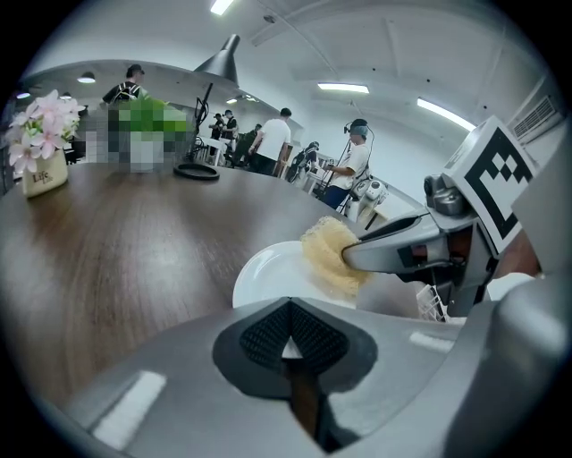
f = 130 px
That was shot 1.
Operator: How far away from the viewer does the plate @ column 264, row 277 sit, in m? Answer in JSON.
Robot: {"value_m": 0.13}
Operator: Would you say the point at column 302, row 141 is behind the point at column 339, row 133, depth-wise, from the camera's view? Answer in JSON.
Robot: {"value": true}
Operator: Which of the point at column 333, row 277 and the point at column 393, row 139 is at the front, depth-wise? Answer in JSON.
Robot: {"value": "point at column 333, row 277"}
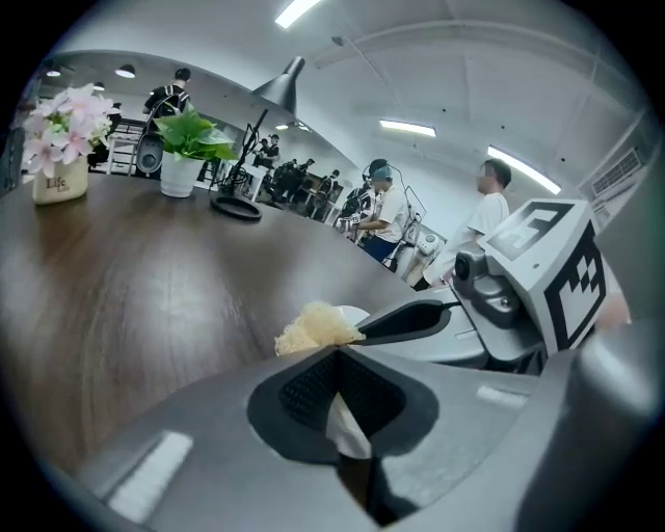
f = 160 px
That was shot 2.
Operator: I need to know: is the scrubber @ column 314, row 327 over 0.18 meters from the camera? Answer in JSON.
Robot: {"value": false}
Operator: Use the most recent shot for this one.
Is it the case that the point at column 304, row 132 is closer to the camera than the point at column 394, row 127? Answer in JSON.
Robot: {"value": false}
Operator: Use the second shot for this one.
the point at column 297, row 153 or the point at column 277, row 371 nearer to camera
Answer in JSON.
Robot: {"value": "point at column 277, row 371"}
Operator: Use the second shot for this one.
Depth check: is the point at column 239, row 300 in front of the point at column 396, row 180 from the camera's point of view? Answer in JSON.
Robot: {"value": true}
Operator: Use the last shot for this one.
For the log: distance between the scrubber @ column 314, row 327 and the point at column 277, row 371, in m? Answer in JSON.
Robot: {"value_m": 0.04}
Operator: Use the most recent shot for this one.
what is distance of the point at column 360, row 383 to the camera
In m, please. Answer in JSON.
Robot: {"value_m": 0.08}
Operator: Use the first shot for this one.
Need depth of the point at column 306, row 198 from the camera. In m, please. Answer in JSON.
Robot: {"value_m": 0.58}
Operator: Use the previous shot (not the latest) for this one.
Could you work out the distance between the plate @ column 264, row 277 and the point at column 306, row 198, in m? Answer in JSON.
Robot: {"value_m": 0.50}
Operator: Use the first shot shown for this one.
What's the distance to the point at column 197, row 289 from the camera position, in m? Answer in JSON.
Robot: {"value_m": 0.10}
